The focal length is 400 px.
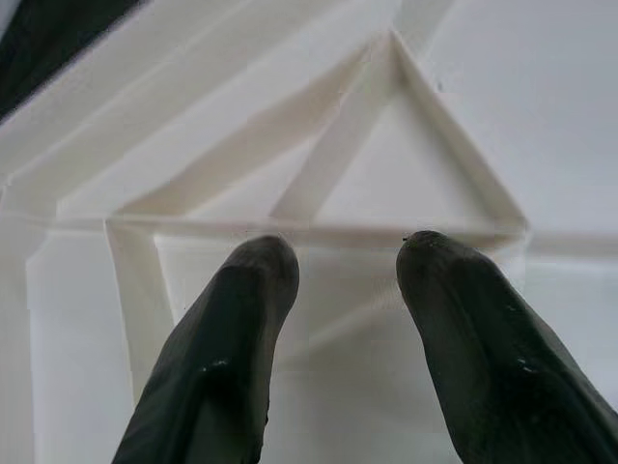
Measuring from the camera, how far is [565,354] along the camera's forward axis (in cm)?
6.0

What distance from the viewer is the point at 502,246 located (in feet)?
0.397

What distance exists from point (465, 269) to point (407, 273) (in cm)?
2.4

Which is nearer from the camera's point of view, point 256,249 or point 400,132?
point 256,249

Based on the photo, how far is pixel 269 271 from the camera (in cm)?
7.9

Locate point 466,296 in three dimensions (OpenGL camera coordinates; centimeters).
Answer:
(2.7, -1.1, -6.8)

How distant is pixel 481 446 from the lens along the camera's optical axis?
0.063 meters

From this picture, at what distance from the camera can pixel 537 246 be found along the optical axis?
116 mm

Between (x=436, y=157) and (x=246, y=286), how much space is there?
3.77 inches

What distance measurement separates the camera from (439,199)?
5.23 inches

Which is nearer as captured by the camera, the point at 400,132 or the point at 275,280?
the point at 275,280

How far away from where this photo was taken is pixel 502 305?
6.4 centimetres

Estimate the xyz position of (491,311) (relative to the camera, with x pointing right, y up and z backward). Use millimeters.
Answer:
(29, -13, -63)

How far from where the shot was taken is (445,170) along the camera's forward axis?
135mm

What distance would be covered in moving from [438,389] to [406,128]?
99 millimetres

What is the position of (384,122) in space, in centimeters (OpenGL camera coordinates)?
(2.9, 4.2, -15.1)

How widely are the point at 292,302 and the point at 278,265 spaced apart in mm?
21

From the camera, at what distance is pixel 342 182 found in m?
0.153

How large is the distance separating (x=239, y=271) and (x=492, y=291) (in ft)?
0.149

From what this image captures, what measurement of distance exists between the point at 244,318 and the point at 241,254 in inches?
0.84
